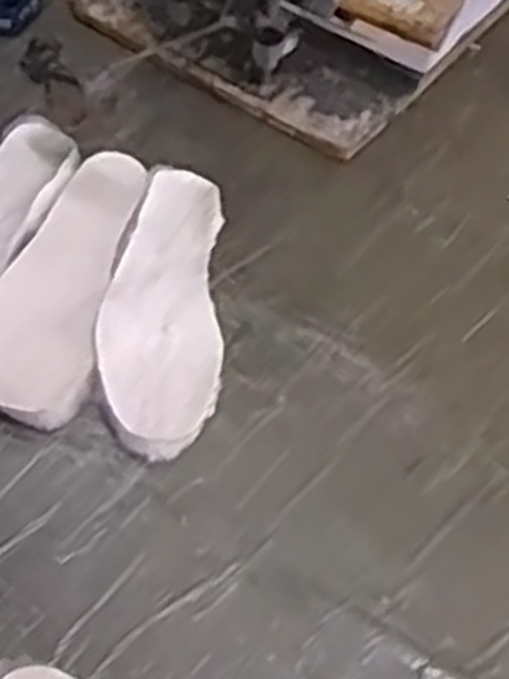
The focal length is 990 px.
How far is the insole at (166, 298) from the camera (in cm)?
75.7
